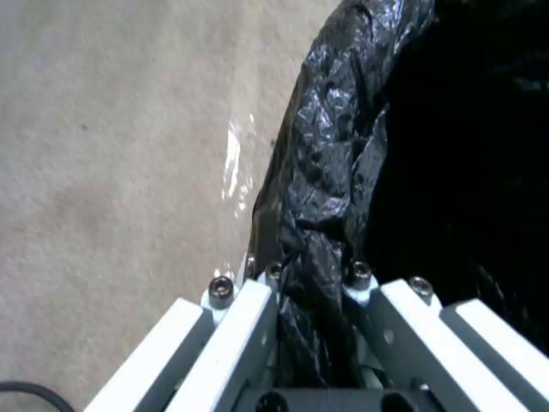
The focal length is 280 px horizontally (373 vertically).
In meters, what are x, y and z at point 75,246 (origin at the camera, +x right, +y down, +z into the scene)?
(-0.252, 0.040, 0.347)

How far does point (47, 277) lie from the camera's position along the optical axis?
0.327m

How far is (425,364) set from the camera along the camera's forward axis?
6.6cm

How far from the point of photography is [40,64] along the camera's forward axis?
0.424m

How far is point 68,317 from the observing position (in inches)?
12.55

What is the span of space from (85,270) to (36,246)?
6.2 cm

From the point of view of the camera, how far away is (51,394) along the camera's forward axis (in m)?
0.278

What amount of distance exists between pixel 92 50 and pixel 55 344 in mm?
345

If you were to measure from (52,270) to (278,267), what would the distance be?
0.358 meters

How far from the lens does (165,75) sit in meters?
0.470

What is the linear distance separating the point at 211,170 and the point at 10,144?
0.877 ft

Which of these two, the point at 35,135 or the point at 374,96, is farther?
the point at 35,135

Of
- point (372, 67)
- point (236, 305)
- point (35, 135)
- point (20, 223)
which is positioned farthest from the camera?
point (35, 135)

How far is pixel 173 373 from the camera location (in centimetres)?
6.8

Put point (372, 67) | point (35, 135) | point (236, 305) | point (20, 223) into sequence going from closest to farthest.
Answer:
point (236, 305), point (372, 67), point (20, 223), point (35, 135)

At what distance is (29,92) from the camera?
1.326 ft

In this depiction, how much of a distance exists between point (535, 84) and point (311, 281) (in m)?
0.176

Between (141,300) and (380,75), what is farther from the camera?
(141,300)

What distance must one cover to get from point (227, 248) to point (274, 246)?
296 millimetres

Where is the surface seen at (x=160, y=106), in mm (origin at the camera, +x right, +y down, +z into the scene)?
(-185, -118, 447)

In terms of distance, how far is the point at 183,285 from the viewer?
36.0 cm

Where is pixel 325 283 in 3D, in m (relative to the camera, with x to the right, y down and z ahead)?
(0.016, 0.019, 0.092)

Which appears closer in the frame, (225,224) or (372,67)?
(372,67)
